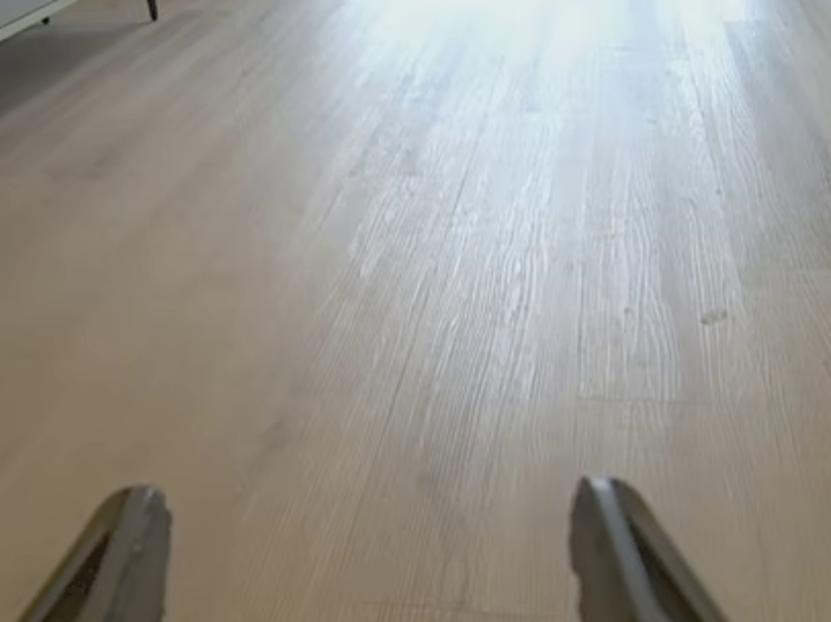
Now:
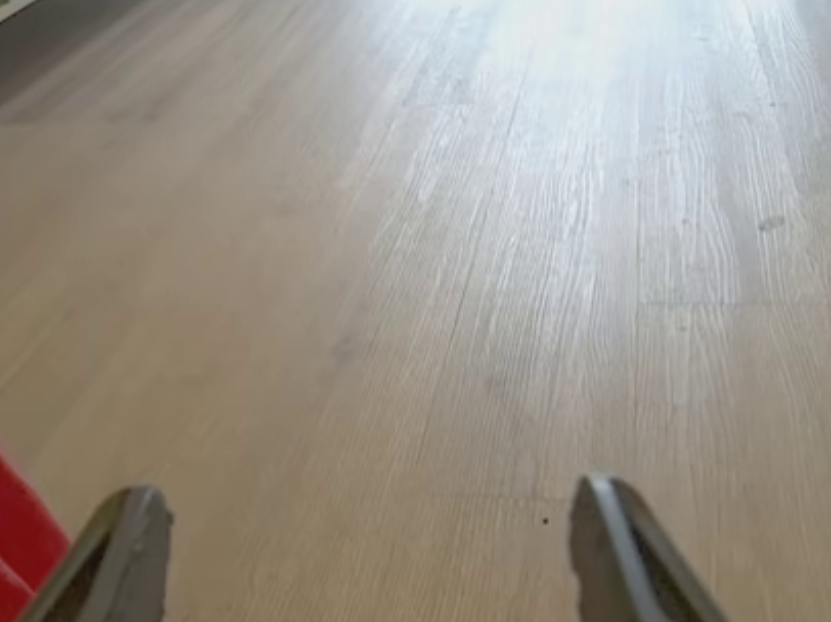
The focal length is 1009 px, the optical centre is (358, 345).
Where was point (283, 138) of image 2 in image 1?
[227, 203]
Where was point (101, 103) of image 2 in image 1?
[43, 158]
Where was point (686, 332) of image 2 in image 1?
[626, 430]
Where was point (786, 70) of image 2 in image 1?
[734, 156]
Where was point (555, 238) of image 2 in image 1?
[497, 323]
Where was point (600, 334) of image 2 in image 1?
[538, 429]
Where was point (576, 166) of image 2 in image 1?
[521, 247]
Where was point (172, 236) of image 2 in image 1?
[105, 304]
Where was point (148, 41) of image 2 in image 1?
[97, 95]
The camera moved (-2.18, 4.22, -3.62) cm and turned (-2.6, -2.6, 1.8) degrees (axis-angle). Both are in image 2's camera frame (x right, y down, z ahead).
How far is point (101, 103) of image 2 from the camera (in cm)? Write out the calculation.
Same point in image 1: (43, 158)
Lens distortion: small
With the camera's turn undone = (43, 158) rotated by (2.6, 2.6, -1.8) degrees = (84, 122)
Parallax in y = 122 - 103 = 19 px
Pixels from centre = 122 - 345 = -223 px
Depth = (focal length · move down - pixels from centre · move ahead) / parallax = (1009 · 4.22 - (-223) · (-3.62)) / 19 = (4257.98 - 807.26) / 19 = 3450.72 / 19 = 181.6 cm
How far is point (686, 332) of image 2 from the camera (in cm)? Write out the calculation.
Same point in image 1: (626, 430)
Lens distortion: small
With the camera's turn undone = (626, 430) rotated by (2.6, 2.6, -1.8) degrees = (677, 376)
Parallax in y = 376 - 332 = 44 px
Pixels from centre = 376 - 345 = 31 px
Depth = (focal length · move down - pixels from centre · move ahead) / parallax = (1009 · 4.22 - 31 · (-3.62)) / 44 = (4257.98 - (-112.22)) / 44 = 4370.2 / 44 = 99.3 cm
